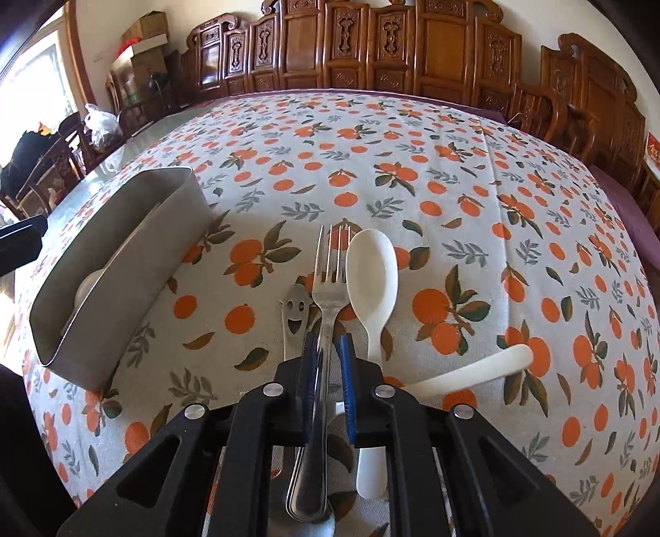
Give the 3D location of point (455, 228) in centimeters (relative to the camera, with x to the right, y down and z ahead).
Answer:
(10.6, -4.2, 19.0)

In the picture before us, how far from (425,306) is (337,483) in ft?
0.377

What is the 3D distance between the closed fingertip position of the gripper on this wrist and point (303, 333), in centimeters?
2.4

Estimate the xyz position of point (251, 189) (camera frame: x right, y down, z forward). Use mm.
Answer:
(-81, -93, 246)

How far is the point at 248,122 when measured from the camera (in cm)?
40.5

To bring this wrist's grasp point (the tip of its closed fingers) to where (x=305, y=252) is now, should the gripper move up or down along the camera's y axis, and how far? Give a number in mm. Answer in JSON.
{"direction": "up", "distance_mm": 56}

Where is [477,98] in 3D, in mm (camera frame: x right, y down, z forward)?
(642, -773, 746)

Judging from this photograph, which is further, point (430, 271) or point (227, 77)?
point (227, 77)

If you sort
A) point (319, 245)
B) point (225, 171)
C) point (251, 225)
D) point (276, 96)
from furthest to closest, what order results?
1. point (276, 96)
2. point (225, 171)
3. point (251, 225)
4. point (319, 245)

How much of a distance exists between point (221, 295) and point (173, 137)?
0.525 m

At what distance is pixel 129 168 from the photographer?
1.274 ft

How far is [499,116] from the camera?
2.310ft

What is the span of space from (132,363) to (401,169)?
1.002 ft

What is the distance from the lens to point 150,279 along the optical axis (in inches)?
6.36

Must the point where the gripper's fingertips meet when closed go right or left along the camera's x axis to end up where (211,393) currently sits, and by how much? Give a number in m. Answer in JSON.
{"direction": "left", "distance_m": 0.070}

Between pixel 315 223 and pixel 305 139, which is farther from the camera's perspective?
pixel 305 139

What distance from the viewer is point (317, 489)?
0.092 metres

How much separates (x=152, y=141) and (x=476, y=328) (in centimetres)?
77.3

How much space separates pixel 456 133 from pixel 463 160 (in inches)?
4.31

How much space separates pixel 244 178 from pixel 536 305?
1.005 feet

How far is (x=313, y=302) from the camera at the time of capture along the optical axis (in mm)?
159

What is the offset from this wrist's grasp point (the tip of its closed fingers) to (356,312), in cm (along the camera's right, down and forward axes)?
(1.5, -1.6, 1.9)

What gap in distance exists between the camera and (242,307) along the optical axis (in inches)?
6.35

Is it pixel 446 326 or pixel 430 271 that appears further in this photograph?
pixel 430 271

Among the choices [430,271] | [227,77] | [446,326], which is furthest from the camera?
[227,77]

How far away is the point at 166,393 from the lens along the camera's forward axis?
126mm

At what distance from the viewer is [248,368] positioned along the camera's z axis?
136 millimetres
